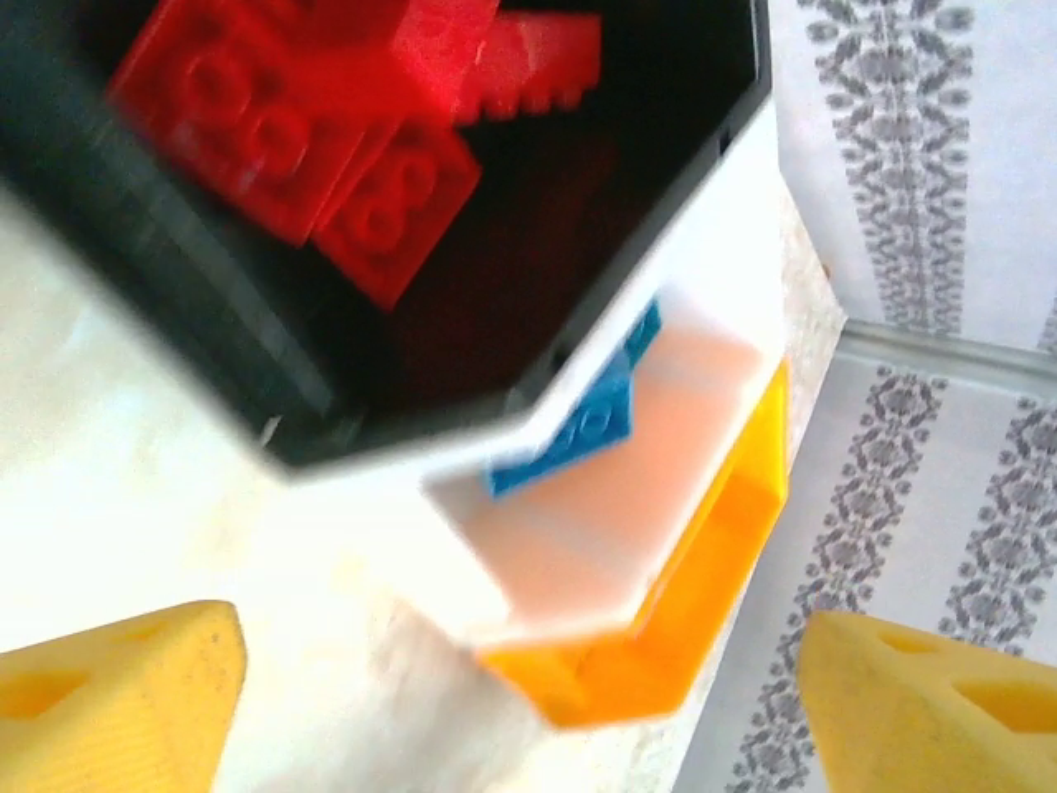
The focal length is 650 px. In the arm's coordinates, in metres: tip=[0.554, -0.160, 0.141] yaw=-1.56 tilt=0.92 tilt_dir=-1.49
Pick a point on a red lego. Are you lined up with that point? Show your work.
Red lego: pixel (383, 222)
Going straight down, the gripper lands at: (142, 424)
Error right in the image ~ 0.058 m
Error up in the image ~ 0.045 m
Image right, in the arm's axes = (cos(yaw), sin(yaw)) = (cos(-1.56), sin(-1.56)) = (0.011, -1.000)
Image up, in the arm's axes = (-sin(yaw), cos(yaw)) = (1.000, 0.011)
Move = error right * image right + error up * image up = 0.058 * (0.011, -1.000) + 0.045 * (1.000, 0.011) = (0.046, -0.058) m
New position = tip + move = (0.554, -0.160) + (0.046, -0.058) = (0.600, -0.218) m
Distance to move = sqrt(0.046**2 + (-0.058)**2) = 0.074 m
Lined up (within 0.02 m)? 0.074 >= 0.02, so no
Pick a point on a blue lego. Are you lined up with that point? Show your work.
Blue lego: pixel (600, 422)
Going straight down, the gripper lands at: (142, 424)
Error right in the image ~ 0.145 m
Error up in the image ~ -0.038 m
Image right, in the arm's axes = (cos(yaw), sin(yaw)) = (cos(-1.56), sin(-1.56)) = (0.011, -1.000)
Image up, in the arm's axes = (-sin(yaw), cos(yaw)) = (1.000, 0.011)
Move = error right * image right + error up * image up = 0.145 * (0.011, -1.000) + (-0.038) * (1.000, 0.011) = (-0.036, -0.145) m
New position = tip + move = (0.554, -0.160) + (-0.036, -0.145) = (0.518, -0.305) m
Distance to move = sqrt((-0.036)**2 + (-0.145)**2) = 0.149 m
Lined up (within 0.02 m)? 0.149 >= 0.02, so no
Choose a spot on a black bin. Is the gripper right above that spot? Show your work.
Black bin: pixel (582, 189)
Going straight down, the gripper lands at: (142, 424)
Error right in the image ~ 0.109 m
Error up in the image ~ 0.052 m
Image right, in the arm's axes = (cos(yaw), sin(yaw)) = (cos(-1.56), sin(-1.56)) = (0.011, -1.000)
Image up, in the arm's axes = (-sin(yaw), cos(yaw)) = (1.000, 0.011)
Move = error right * image right + error up * image up = 0.109 * (0.011, -1.000) + 0.052 * (1.000, 0.011) = (0.053, -0.108) m
New position = tip + move = (0.554, -0.160) + (0.053, -0.108) = (0.607, -0.268) m
Distance to move = sqrt(0.053**2 + (-0.108)**2) = 0.120 m
Lined up (within 0.02 m)? 0.120 >= 0.02, so no
